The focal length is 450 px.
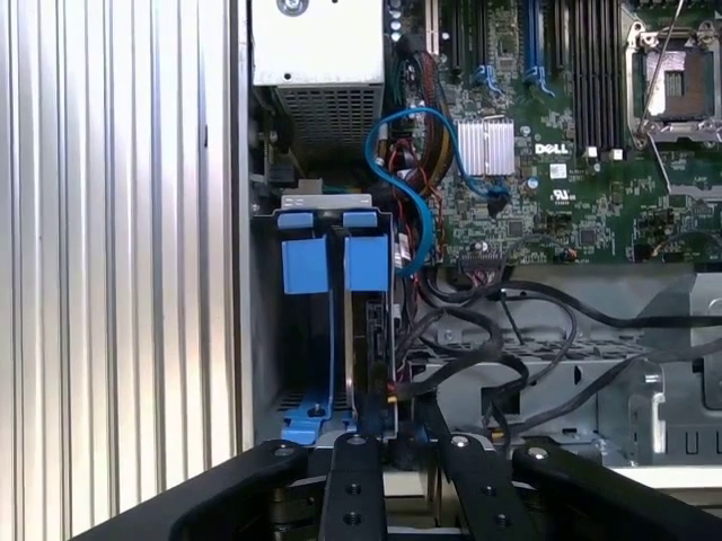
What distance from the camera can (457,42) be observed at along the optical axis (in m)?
0.350

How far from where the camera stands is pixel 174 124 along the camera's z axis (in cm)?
36.8

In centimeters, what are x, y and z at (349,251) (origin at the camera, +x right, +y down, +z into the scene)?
(-0.5, -1.2, 21.5)

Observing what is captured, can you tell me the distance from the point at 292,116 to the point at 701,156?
13.18 inches

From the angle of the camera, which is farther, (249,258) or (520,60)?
(520,60)

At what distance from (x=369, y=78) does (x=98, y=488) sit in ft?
1.216

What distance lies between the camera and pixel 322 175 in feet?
1.136

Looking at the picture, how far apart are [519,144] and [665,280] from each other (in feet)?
0.549

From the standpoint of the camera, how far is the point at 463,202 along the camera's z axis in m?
0.353

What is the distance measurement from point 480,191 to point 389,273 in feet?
0.561

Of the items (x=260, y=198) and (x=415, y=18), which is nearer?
(x=260, y=198)

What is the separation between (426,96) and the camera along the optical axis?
286mm

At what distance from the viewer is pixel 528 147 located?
1.169 ft

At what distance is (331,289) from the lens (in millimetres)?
224

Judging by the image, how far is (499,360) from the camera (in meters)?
0.271

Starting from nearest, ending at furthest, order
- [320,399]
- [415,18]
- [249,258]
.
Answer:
1. [249,258]
2. [320,399]
3. [415,18]

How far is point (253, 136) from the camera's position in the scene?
0.217 meters

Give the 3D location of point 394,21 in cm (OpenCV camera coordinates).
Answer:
(2.7, -20.2, 35.1)

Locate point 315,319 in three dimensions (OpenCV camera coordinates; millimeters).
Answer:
(-36, 35, 360)

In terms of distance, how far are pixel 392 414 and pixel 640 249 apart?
0.859 feet

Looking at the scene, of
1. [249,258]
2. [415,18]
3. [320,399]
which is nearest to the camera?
[249,258]

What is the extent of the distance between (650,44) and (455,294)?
25.7cm

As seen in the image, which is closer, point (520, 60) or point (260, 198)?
point (260, 198)
